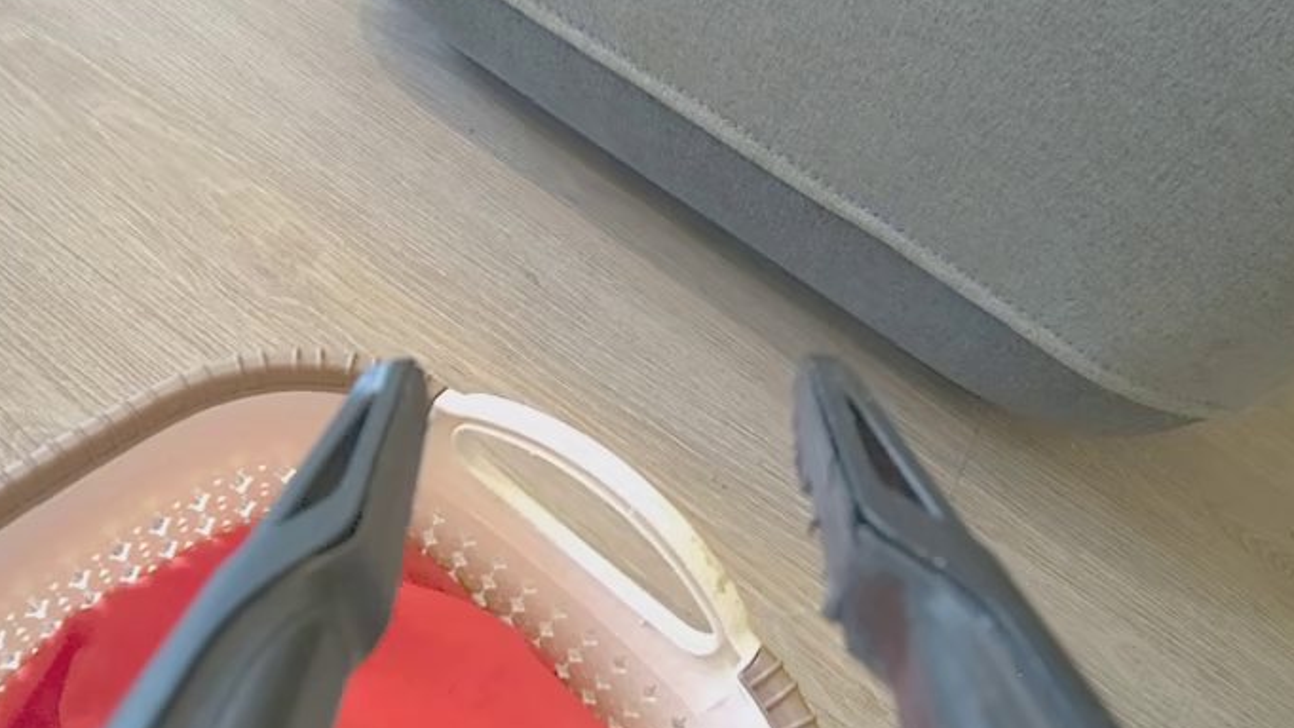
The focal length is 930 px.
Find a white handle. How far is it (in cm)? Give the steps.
Position in the image: (481, 415)
Opposite edges: (459, 392), (759, 647)
Apparent span = √((759 - 459)² + (647 - 392)²) = 394 px
True span ≈ 10.9 cm
Depth = focal length × true span / apparent span = 930 × 10.9 / 394 = 25.7 cm
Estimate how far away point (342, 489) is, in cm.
8.5
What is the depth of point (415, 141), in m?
0.541
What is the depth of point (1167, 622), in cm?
48.5
